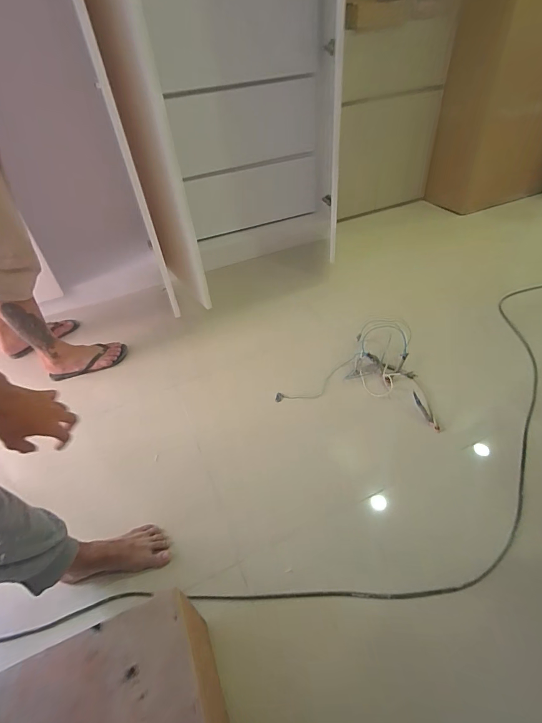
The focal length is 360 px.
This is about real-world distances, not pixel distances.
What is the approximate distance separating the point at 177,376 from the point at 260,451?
401 millimetres

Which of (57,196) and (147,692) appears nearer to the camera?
(147,692)

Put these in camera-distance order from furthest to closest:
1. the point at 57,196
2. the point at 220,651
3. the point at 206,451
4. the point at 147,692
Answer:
the point at 57,196 → the point at 206,451 → the point at 220,651 → the point at 147,692

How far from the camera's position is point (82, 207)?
1219 mm

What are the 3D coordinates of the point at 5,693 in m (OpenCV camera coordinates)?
(-0.344, 0.431, 0.466)

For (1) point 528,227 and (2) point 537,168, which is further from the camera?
(2) point 537,168

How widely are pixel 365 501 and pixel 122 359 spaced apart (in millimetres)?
933

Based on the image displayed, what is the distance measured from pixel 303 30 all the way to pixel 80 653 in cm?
191.5

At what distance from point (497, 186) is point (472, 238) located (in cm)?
65.9

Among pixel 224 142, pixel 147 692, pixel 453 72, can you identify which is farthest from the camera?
pixel 453 72

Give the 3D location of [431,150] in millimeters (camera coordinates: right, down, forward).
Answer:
(909, -1191, 2030)

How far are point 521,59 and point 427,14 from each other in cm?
47.2

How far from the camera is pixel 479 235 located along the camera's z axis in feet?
5.39

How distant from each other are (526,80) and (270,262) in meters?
1.46

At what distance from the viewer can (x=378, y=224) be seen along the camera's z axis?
1.92 metres

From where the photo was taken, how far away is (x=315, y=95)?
1.52 m

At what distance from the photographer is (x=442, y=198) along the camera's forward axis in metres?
2.17

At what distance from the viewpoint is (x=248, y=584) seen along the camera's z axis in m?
0.74

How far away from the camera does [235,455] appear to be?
1022 mm

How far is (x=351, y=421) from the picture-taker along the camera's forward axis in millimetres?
1032

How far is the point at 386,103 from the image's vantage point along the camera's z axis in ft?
5.92

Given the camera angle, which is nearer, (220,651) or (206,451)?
(220,651)

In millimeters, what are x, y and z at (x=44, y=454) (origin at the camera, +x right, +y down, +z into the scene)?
(-660, 270, 1047)
